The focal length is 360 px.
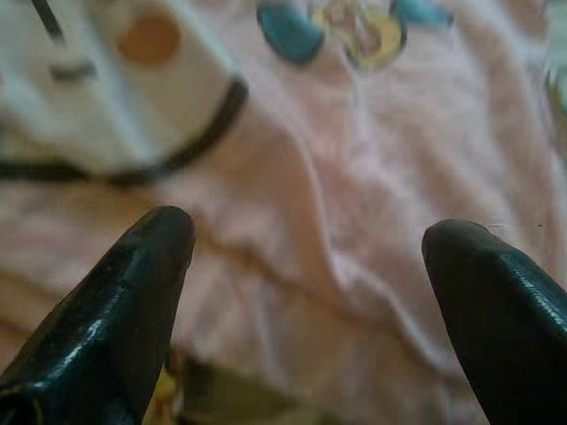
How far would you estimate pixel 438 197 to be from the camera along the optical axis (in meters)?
0.188

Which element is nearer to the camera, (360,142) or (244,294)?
(244,294)

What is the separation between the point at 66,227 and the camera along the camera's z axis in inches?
5.45

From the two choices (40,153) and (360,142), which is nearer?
(40,153)

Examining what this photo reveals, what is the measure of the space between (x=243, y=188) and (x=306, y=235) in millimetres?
38

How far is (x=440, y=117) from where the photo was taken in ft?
0.690

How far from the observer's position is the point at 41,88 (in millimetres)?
136

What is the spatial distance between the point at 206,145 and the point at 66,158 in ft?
0.185

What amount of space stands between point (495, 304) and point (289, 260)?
0.356ft

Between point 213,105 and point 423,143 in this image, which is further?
point 423,143

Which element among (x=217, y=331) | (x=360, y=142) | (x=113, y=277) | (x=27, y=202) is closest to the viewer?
(x=113, y=277)

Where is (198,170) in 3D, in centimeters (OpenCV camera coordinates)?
(-3.9, -2.1, 16.2)

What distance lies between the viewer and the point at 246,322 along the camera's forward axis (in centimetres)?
16.7

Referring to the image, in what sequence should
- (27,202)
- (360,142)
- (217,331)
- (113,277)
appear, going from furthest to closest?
(360,142)
(217,331)
(27,202)
(113,277)

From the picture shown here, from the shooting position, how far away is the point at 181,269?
93 millimetres

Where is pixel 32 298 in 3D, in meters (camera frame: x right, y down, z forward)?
(-0.097, 0.032, 0.135)

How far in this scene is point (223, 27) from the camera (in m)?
0.205

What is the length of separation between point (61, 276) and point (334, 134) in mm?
147

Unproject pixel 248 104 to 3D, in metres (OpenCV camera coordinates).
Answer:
(-0.018, -0.055, 0.174)

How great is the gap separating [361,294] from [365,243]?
0.025 meters

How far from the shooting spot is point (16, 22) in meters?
0.136

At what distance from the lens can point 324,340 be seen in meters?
0.174

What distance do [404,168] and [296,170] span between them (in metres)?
0.063
